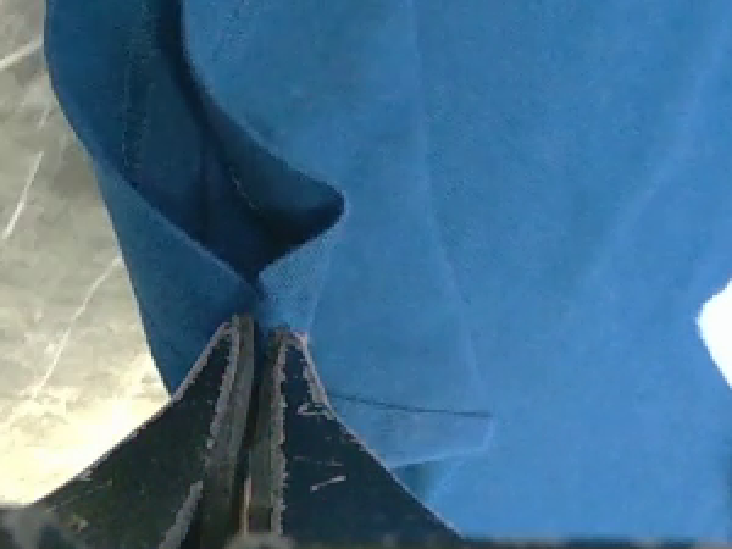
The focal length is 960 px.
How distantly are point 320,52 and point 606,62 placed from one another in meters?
0.078

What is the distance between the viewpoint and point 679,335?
322mm

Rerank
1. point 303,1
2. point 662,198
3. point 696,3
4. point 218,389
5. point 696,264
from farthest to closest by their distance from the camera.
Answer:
point 696,264 → point 662,198 → point 696,3 → point 303,1 → point 218,389

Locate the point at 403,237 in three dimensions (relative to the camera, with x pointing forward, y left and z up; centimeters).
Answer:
(23.5, -0.9, 0.9)

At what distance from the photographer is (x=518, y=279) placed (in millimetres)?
267

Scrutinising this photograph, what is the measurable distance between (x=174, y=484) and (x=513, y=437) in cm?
23.7

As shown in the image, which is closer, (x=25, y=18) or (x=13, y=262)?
(x=25, y=18)

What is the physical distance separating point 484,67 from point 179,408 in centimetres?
13.7

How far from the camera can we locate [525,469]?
12.84 inches

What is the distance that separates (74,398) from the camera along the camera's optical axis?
0.725 feet

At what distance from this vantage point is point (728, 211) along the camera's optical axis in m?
0.294

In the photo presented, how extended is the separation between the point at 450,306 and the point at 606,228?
5.1 centimetres

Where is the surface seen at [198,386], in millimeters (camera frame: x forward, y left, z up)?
(115, 20, -13)

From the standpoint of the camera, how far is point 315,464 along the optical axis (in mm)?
92

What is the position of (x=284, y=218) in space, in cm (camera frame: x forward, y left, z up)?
(19.3, 1.7, 1.1)

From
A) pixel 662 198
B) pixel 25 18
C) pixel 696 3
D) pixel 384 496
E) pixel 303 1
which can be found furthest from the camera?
pixel 662 198

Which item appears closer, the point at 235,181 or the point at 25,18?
the point at 25,18

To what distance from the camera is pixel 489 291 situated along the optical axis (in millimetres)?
264

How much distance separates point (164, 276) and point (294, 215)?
0.035m

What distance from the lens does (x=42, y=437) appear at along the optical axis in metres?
0.224

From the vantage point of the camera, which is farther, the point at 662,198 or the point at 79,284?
the point at 662,198

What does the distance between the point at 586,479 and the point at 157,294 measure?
0.223 meters

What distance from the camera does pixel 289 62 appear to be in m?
0.194
